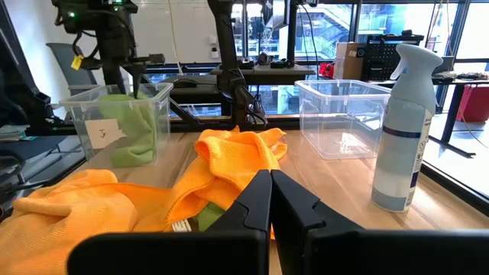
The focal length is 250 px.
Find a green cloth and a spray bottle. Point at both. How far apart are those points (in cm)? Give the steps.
Green cloth: pixel (211, 213), depth ≈ 32.2 cm
Spray bottle: pixel (409, 111), depth ≈ 33.0 cm
Difference in the image plane ≈ 29.6 cm
Depth difference = 33.0 - 32.2 = 0.8 cm
Straight-line distance = √(difference in the image plane² + depth difference²) = √(29.6² + 0.8²) = 29.6 cm
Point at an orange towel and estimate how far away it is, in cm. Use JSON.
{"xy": [89, 206], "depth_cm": 29.7}
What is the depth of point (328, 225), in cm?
6.0
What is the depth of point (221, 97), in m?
1.102
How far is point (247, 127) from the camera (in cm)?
77.2
